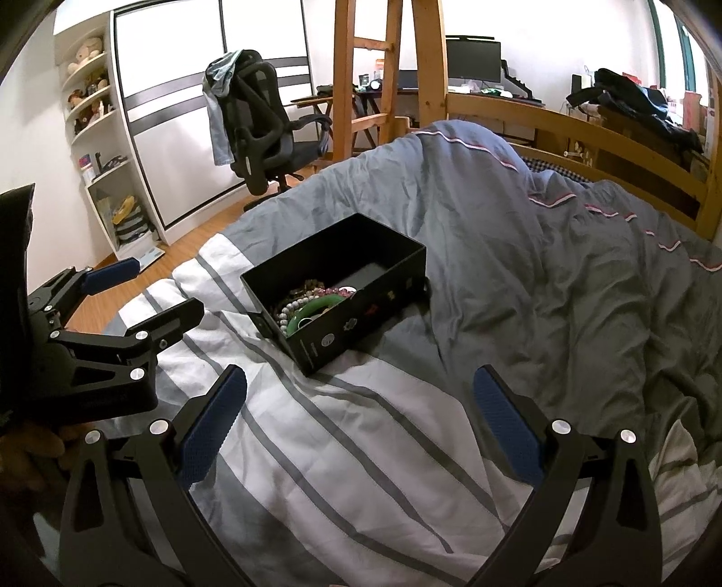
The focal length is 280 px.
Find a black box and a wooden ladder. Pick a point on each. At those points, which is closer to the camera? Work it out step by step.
Black box: at (359, 253), depth ≈ 38.5 cm
Wooden ladder: at (344, 78), depth ≈ 56.9 cm
Compare the depths: 38.5 < 56.9
Closer: black box
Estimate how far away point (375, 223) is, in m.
0.333
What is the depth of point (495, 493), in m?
0.154
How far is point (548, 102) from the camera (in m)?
1.218
